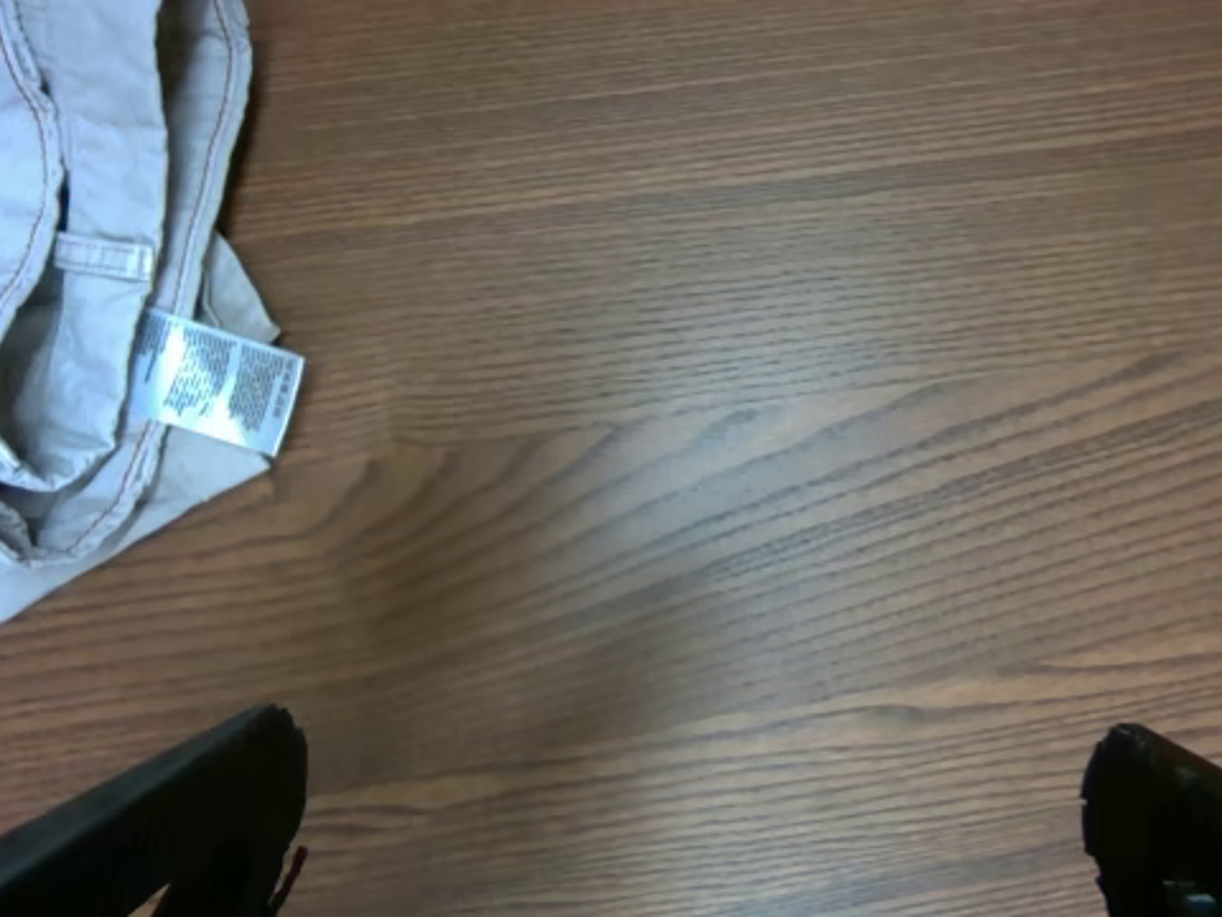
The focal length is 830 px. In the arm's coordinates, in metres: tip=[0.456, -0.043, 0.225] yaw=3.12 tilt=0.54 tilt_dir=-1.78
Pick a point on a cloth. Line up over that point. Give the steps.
Cloth: pixel (62, 131)
Spot straight below the gripper: (630, 593)
Offset right in the picture ≈ -0.189 m
Offset up in the picture ≈ 0.152 m
Picture right, in the arm's axes = (cos(yaw), sin(yaw)) = (cos(3.12), sin(3.12)) = (-1.000, 0.022)
Picture up, in the arm's axes = (-sin(yaw), cos(yaw)) = (-0.022, -1.000)
Move = offset right · picture right + offset up · picture up = -0.189 · (-1.000, 0.022) + 0.152 · (-0.022, -1.000) = (0.186, -0.156) m
Target = tip + move = (0.456, -0.043) + (0.186, -0.156) = (0.642, -0.199) m
Distance to move = √(0.186² + (-0.156)²) = 0.243 m
Lined up to begin with (within 0.02 m)? 0.243 ≥ 0.02, so no
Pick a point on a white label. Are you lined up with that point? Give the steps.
White label: pixel (215, 380)
Spot straight below the gripper: (630, 593)
Offset right in the picture ≈ -0.145 m
Offset up in the picture ≈ 0.074 m
Picture right, in the arm's axes = (cos(yaw), sin(yaw)) = (cos(3.12), sin(3.12)) = (-1.000, 0.022)
Picture up, in the arm's axes = (-sin(yaw), cos(yaw)) = (-0.022, -1.000)
Move = offset right · picture right + offset up · picture up = -0.145 · (-1.000, 0.022) + 0.074 · (-0.022, -1.000) = (0.143, -0.077) m
Target = tip + move = (0.456, -0.043) + (0.143, -0.077) = (0.599, -0.120) m
Distance to move = √(0.143² + (-0.077)²) = 0.162 m
Lined up (within 0.02 m)? 0.162 ≥ 0.02, so no
